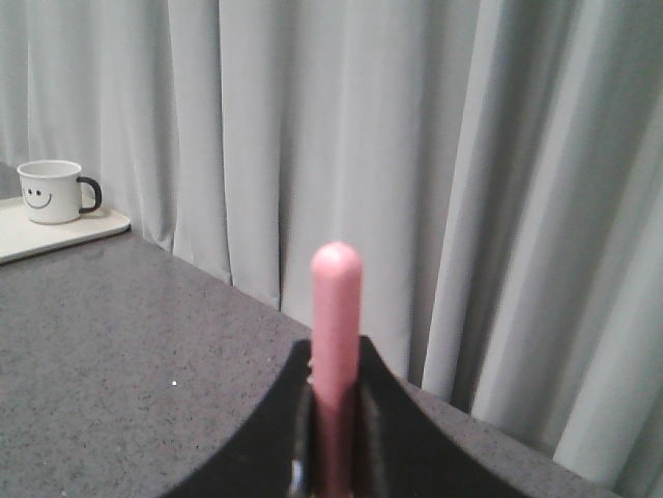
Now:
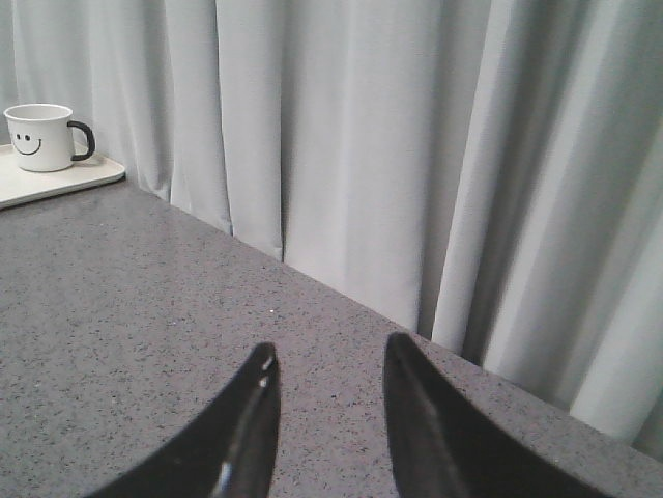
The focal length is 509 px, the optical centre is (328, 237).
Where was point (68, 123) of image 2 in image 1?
[77, 179]
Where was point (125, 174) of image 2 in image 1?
[130, 226]
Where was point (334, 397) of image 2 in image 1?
hidden
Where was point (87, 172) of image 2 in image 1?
[94, 224]
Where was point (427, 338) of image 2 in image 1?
[417, 386]
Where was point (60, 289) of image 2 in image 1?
[68, 340]
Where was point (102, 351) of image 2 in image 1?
[107, 399]
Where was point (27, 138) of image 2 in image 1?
[38, 193]
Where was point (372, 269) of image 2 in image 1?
[364, 318]
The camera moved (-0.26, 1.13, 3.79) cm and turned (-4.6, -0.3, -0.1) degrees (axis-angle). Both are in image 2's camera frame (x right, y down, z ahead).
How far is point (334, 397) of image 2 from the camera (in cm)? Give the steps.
Match in image 1: hidden, so can't triangulate
Depth ≈ 45.4 cm
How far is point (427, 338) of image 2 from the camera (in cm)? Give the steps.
Match in image 1: (417, 386)
Lens distortion: small
With the camera's turn undone = (417, 386) rotated by (4.6, 0.3, 0.1) degrees = (418, 343)
Shift in x = 418 - 427 = -9 px, too small to triangulate
Depth ≈ 56.2 cm
